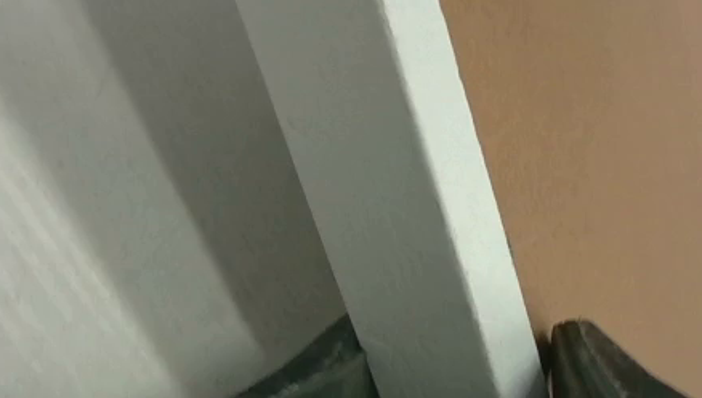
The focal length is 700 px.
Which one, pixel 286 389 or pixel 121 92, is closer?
pixel 286 389

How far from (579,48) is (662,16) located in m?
0.128

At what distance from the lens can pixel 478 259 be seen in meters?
0.112

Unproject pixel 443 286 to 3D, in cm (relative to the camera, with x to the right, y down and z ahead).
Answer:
(1.5, 1.4, 11.0)

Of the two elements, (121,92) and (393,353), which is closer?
(393,353)

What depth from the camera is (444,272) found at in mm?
109

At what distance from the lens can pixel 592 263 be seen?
6.81 inches

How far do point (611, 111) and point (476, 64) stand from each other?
0.095 meters

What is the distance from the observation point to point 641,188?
0.227m

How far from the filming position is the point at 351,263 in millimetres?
117

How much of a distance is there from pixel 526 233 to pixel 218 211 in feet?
0.218

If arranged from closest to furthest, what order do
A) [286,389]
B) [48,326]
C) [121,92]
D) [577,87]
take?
1. [286,389]
2. [48,326]
3. [121,92]
4. [577,87]

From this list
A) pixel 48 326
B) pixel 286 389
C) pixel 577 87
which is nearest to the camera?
pixel 286 389

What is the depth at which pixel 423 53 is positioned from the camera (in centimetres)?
10.6

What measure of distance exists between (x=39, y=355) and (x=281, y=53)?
63 mm

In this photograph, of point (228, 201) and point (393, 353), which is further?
point (228, 201)

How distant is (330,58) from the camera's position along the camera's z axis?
0.346 feet

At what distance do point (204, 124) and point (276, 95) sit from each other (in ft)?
0.181

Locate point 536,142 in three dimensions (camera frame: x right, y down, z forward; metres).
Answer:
(0.043, -0.013, 0.159)

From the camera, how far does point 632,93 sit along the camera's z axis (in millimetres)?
239

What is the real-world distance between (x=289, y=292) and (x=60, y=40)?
6.8 cm

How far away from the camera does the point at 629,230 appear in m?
0.207

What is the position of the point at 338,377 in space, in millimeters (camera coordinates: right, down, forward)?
(-2, 28, 110)
